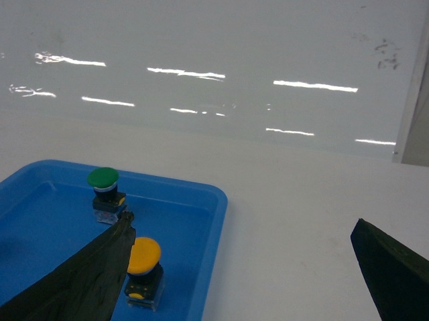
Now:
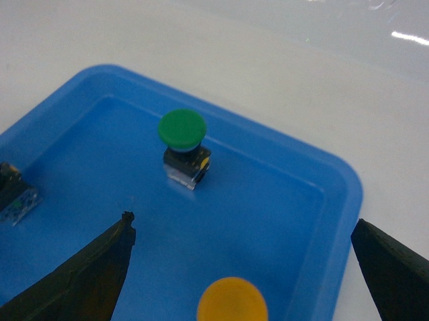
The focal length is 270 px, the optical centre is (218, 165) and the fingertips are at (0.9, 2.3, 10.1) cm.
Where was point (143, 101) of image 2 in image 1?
[74, 180]
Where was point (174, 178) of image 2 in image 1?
[103, 220]
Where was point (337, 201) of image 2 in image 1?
[213, 210]
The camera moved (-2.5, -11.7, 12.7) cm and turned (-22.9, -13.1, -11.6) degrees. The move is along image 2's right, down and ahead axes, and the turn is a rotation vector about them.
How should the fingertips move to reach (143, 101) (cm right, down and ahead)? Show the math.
In image 1: (74, 180)
Lens distortion: small
With the camera's turn undone = (74, 180) rotated by (22.9, 13.1, 11.6) degrees = (149, 49)
Parallax in y = 49 − 101 = -52 px
Pixels from centre = 49 − 165 = -116 px
Depth = (focal length × move down − pixels from centre × move ahead) / parallax = (270 × (-11.7) − (-116) × 12.7) / (-52) = (-3159 − (-1473.2)) / (-52) = -1685.8 / (-52) = 32.4 cm
Right of the camera = (x − centre x) × depth / focal length = (143 − 218) × 32.4 / 270 = -9.0 cm
Down from the camera = (y − centre y) × depth / focal length = (101 − 165) × 32.4 / 270 = -7.7 cm
From the fingertips = (right, down, depth) − fingertips = (-9.0, -7.7, 32.4) − (0.9, 2.3, 10.1) = (-9.9, -10.0, 22.3) cm
Between the fingers? no
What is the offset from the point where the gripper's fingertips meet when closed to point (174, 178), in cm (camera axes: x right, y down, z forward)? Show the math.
In image 1: (103, 220)
Lens distortion: small
With the camera's turn undone = (103, 220) rotated by (22.9, 13.1, 11.6) degrees = (172, 94)
Parallax in y = 94 − 178 = -84 px
Pixels from centre = 94 − 165 = -71 px
Depth = (focal length × move down − pixels from centre × move ahead) / parallax = (270 × (-11.7) − (-71) × 12.7) / (-84) = (-3159 − (-901.7)) / (-84) = -2257.3 / (-84) = 26.9 cm
Right of the camera = (x − centre x) × depth / focal length = (174 − 218) × 26.9 / 270 = -4.4 cm
Down from the camera = (y − centre y) × depth / focal length = (178 − 165) × 26.9 / 270 = 1.3 cm
From the fingertips = (right, down, depth) − fingertips = (-4.4, 1.3, 26.9) − (0.9, 2.3, 10.1) = (-5.3, -1.0, 16.8) cm
Between the fingers? no
